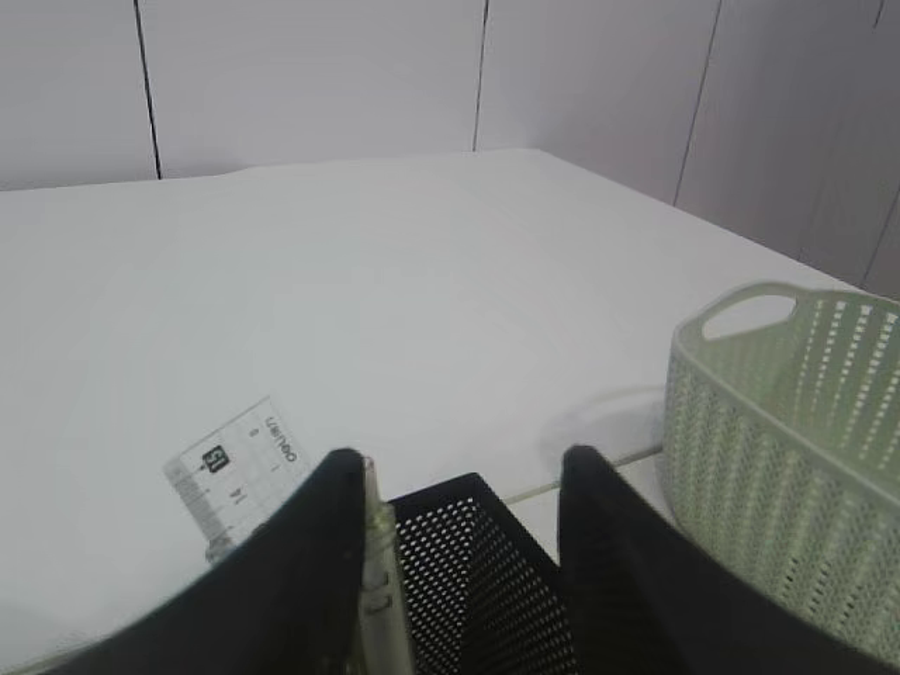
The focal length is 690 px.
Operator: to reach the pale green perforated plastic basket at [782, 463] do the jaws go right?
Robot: Yes
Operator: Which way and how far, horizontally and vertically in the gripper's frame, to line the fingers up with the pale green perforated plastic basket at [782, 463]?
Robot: Right: 0.117 m, then down: 0.068 m
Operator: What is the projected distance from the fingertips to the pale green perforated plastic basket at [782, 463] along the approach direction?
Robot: Roughly 0.116 m
